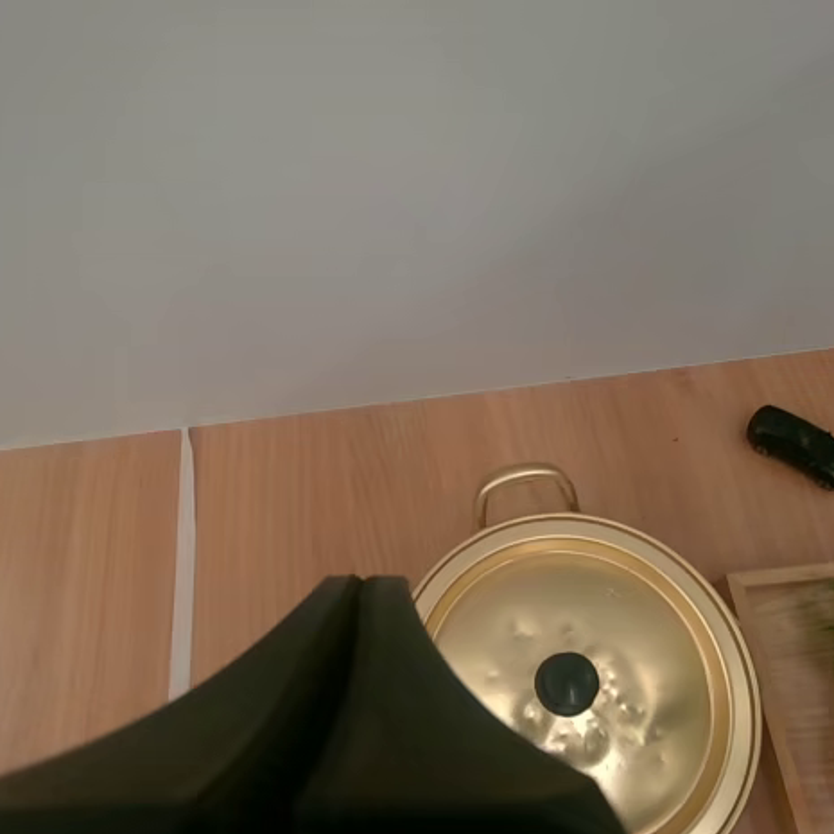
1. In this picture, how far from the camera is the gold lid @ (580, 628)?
0.335 metres
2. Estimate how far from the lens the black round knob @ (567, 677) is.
0.318 metres
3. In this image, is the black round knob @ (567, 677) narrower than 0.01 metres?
no
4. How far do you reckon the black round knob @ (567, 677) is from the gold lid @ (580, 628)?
0.026 metres
